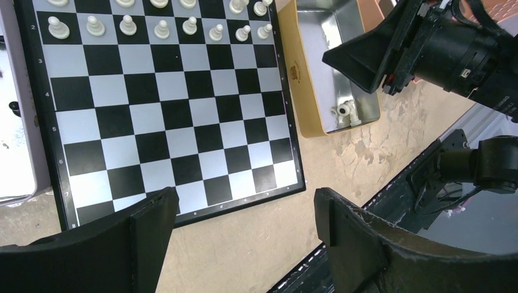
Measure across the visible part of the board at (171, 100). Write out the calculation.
Physical size ≈ 27.6 cm
Edges: (40, 123), (286, 81)
Size in the image = √((286 − 40)² + (123 − 81)²) = 250 px
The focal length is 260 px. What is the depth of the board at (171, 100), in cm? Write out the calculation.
Depth = focal length × physical size / size in the image = 260 × 27.6 / 250 = 28.7 cm
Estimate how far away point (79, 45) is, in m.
0.26
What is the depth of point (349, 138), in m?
0.43
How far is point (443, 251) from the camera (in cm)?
6.3
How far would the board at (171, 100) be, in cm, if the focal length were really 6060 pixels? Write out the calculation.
Depth = focal length × physical size / size in the image = 6060 × 27.6 / 250 = 669.0 cm
